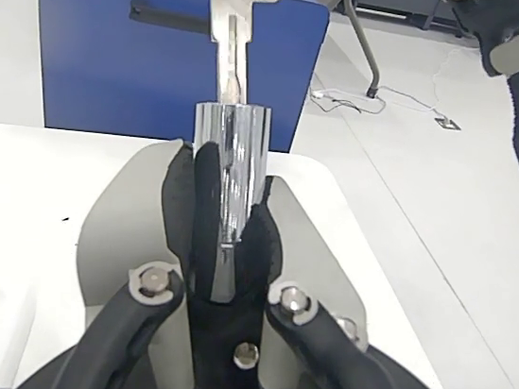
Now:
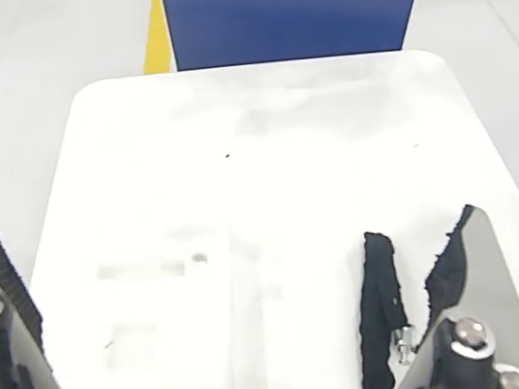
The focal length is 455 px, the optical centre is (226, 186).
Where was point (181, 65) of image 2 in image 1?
[48, 123]
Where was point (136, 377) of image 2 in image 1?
out of view
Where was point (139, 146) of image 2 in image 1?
out of view
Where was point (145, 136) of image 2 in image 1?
out of view
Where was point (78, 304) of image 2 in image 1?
out of view
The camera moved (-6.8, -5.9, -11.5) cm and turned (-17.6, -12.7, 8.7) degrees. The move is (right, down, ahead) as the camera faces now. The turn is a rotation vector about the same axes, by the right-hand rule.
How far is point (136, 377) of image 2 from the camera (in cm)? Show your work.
In image 1: out of view, so can't triangulate
Depth by eye: about 42.3 cm
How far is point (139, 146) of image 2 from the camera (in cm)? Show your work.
In image 1: out of view, so can't triangulate
Depth by eye: about 65.0 cm
